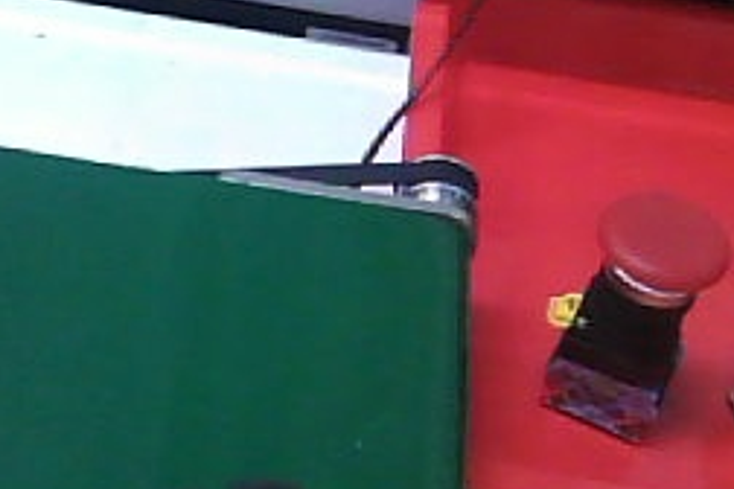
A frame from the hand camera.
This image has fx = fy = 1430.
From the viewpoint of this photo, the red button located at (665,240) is 41.8 centimeters away.
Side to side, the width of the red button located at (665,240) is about 3.7 centimeters.
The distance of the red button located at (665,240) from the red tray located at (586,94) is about 17.6 centimeters.
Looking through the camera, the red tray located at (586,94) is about 58.3 centimeters away.
